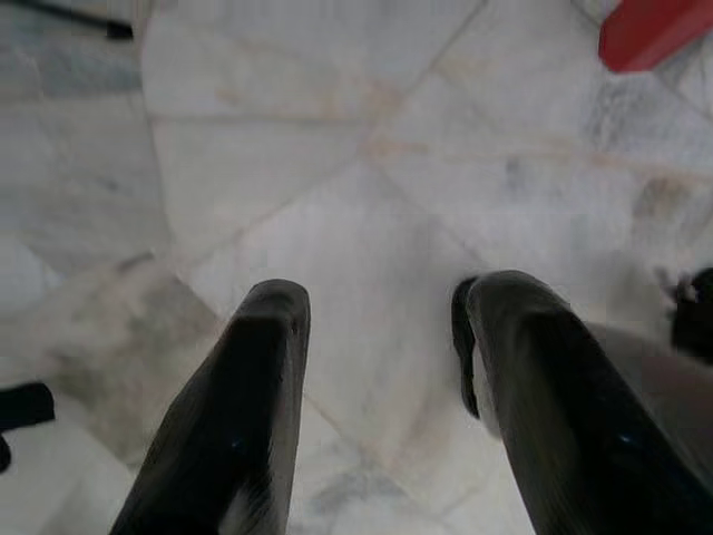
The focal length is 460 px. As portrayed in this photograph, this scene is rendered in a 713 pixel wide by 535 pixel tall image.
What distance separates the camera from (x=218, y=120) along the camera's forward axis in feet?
2.157

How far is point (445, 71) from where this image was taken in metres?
0.612

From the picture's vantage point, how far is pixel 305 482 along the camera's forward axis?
2.241 ft

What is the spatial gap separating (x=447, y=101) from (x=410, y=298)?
0.275m

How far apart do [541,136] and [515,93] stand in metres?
0.068

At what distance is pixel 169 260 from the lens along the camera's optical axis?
2.244ft

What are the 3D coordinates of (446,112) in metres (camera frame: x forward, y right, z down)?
(0.616, 0.116, -0.212)

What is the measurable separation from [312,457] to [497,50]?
2.081ft

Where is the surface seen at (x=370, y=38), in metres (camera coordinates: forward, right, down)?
(0.621, 0.013, -0.316)

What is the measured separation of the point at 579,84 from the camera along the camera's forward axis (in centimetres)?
59.2

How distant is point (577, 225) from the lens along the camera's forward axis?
0.609m

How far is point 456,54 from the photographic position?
60.8 cm

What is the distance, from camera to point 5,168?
0.727 metres

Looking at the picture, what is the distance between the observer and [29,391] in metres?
0.622

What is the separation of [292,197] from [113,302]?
334 mm

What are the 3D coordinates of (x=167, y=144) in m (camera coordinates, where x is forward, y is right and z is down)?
(0.671, -0.289, -0.183)

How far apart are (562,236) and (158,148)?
0.595 metres

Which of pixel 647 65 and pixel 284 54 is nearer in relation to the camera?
pixel 647 65

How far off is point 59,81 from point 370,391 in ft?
2.211
